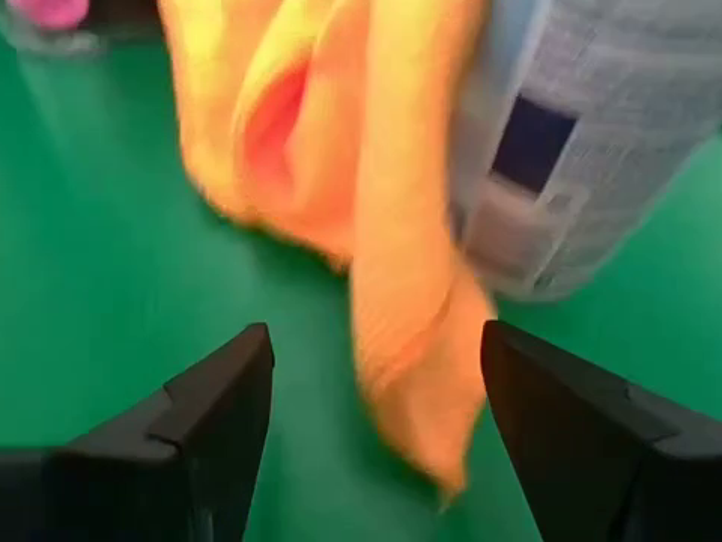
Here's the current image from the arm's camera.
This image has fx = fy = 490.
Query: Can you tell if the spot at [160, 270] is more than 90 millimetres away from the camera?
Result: yes
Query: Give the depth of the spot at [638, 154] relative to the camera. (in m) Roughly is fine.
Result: About 0.11 metres.
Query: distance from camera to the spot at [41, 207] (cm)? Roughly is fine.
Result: Approximately 18 centimetres.
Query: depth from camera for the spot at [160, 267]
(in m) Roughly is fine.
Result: The camera is 0.17 metres from the spot at [160, 267].
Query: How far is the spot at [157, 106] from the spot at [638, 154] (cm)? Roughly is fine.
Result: 20 centimetres
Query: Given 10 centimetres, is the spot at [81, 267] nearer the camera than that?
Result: no
